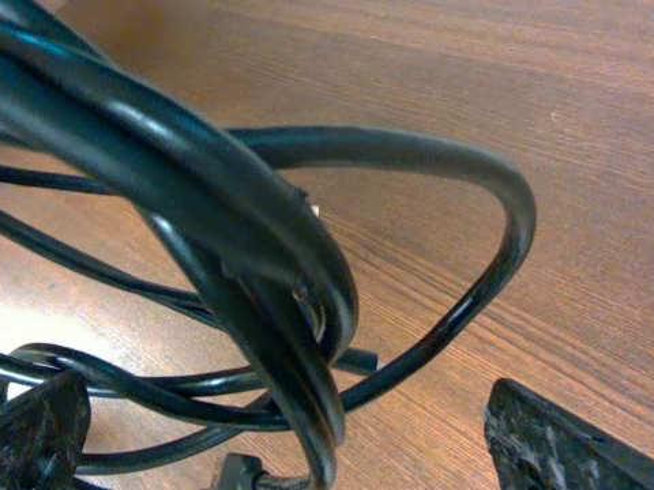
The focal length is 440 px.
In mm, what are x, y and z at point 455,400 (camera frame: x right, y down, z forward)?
(94, 115, 333)

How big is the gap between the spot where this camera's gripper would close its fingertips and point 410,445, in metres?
0.27

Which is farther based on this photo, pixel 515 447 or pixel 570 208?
pixel 570 208

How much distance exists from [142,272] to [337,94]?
298mm

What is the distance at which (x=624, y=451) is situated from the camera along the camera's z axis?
0.221ft

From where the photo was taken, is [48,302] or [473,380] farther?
[48,302]

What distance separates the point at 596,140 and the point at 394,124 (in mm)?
182

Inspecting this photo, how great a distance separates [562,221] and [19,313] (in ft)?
1.84

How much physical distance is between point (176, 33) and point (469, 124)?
48.2cm

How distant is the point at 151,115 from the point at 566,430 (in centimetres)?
7.7

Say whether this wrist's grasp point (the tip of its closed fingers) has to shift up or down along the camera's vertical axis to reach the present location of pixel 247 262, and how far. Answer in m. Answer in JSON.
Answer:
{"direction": "up", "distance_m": 0.032}

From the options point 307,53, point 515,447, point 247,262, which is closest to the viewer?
point 247,262

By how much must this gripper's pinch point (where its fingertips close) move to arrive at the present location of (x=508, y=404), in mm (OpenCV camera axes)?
(43, -3, -6)

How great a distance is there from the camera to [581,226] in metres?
0.37

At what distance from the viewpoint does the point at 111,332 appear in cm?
43.4

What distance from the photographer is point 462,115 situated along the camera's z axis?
456 millimetres

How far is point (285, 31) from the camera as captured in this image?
0.60 m

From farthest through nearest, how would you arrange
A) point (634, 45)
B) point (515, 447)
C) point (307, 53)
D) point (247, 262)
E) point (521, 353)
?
point (307, 53) > point (634, 45) > point (521, 353) > point (515, 447) > point (247, 262)

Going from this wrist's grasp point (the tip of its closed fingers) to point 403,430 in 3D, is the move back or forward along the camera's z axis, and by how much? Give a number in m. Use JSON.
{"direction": "forward", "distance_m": 0.237}

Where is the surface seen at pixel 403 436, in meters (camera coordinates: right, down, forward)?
(0.056, 0.141, 0.330)

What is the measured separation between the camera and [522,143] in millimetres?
423

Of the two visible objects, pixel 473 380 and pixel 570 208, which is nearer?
pixel 473 380

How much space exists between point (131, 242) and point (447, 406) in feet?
1.20

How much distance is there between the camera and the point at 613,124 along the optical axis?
410 mm

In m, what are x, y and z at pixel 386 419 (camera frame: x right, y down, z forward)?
(0.044, 0.132, 0.337)

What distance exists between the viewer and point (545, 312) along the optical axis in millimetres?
348

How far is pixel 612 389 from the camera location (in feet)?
1.03
